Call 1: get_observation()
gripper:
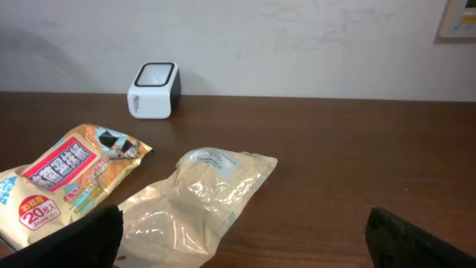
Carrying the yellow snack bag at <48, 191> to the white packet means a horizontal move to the right in the frame.
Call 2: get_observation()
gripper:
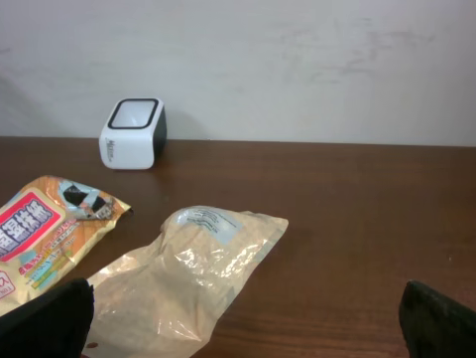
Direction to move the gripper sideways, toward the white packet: left.
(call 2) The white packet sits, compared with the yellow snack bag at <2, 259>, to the right in the photo.
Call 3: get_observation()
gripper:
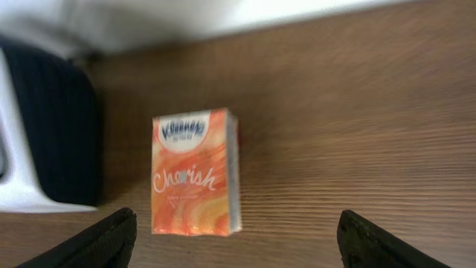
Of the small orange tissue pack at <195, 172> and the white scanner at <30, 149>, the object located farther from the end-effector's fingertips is the white scanner.
